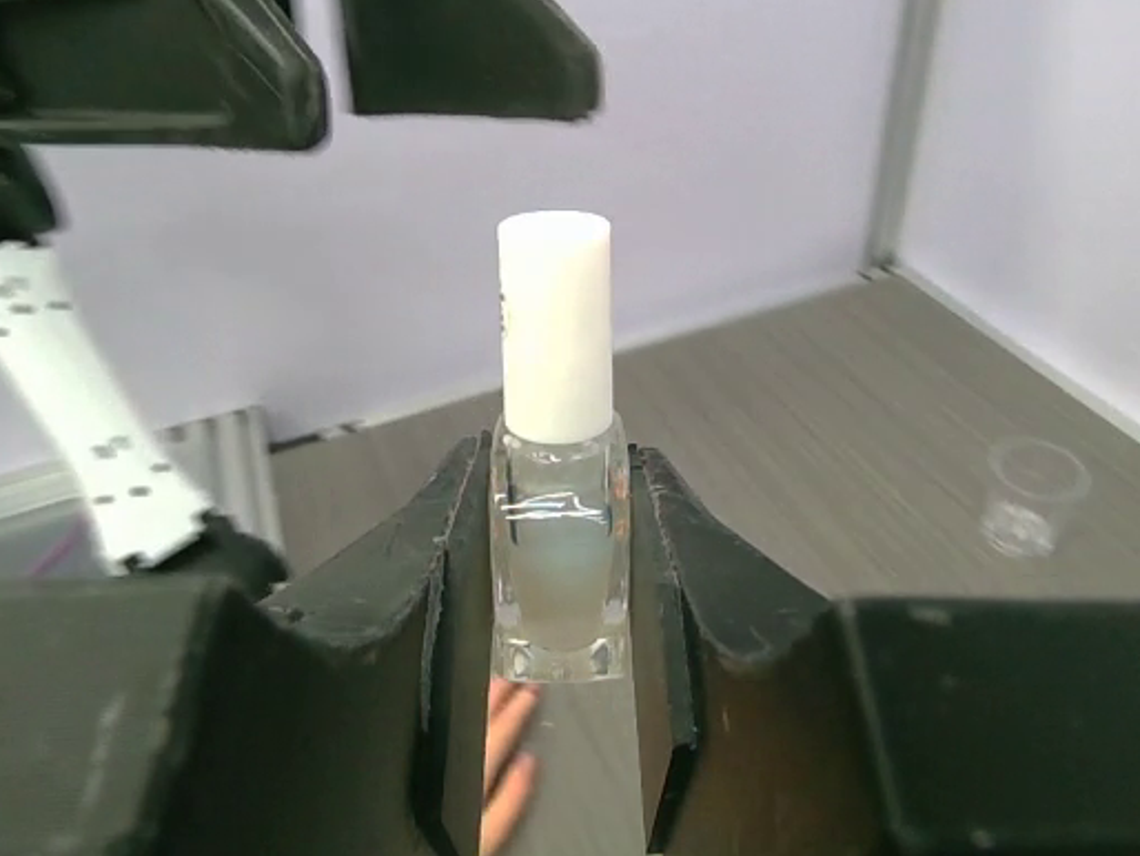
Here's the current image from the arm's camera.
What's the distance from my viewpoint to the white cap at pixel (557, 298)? 11.7 cm
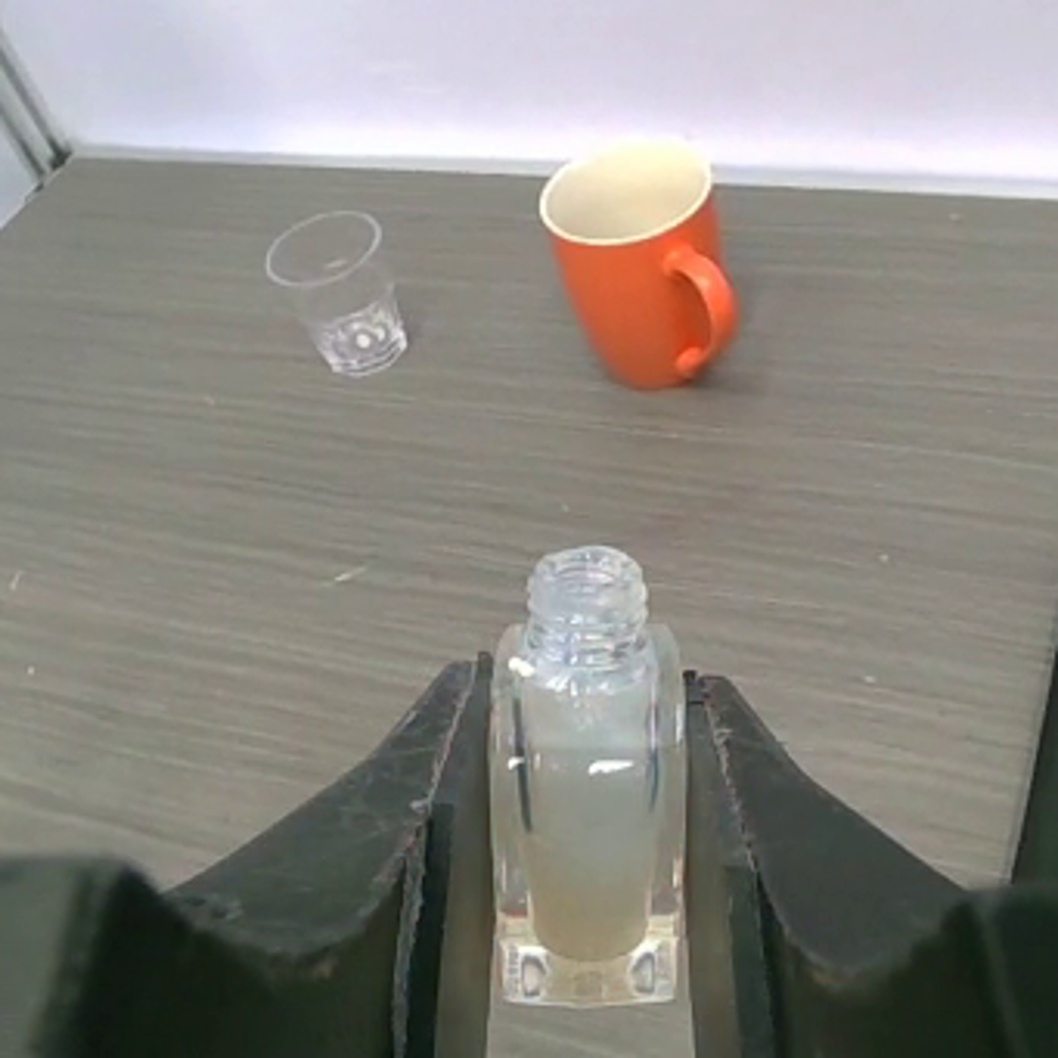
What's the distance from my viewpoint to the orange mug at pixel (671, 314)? 57.9 cm
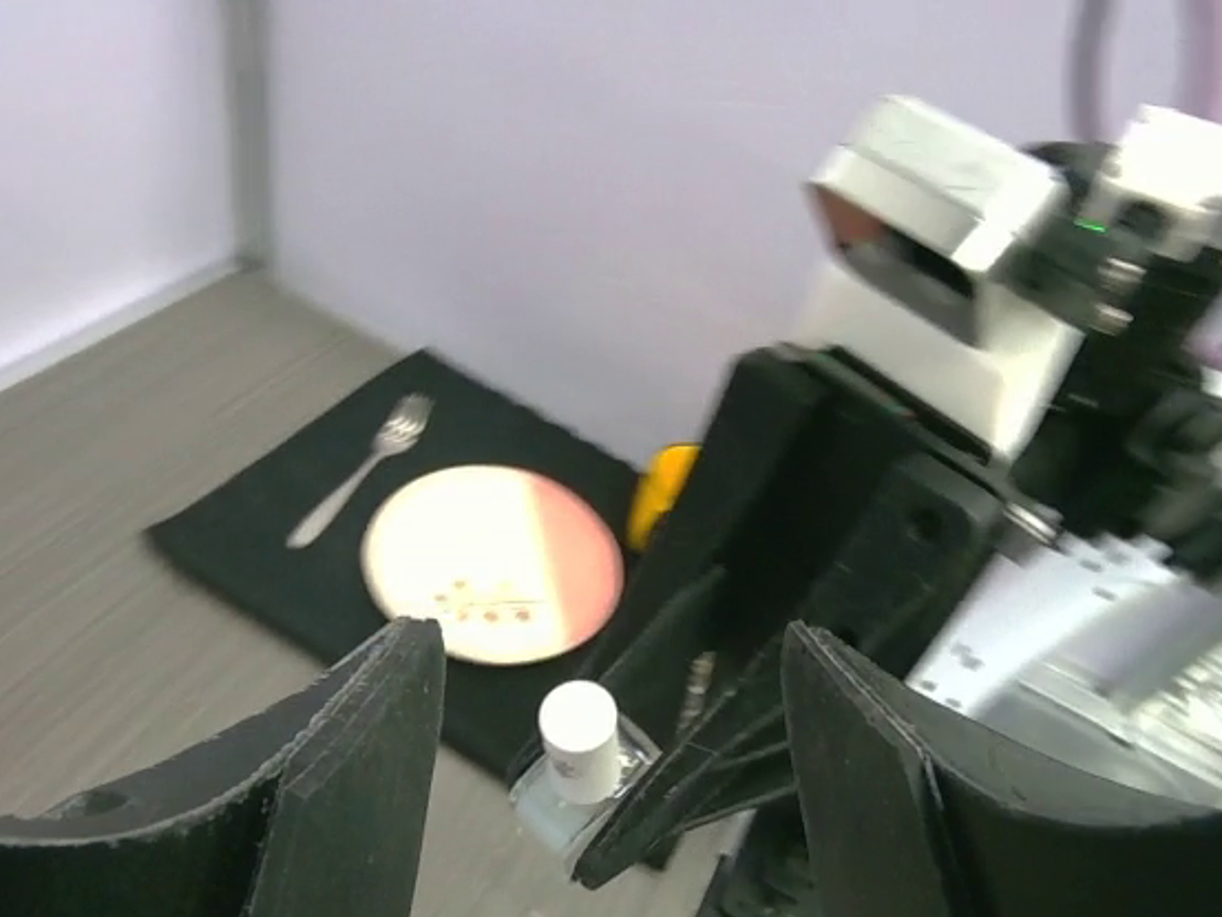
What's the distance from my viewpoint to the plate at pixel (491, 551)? 73.2 cm
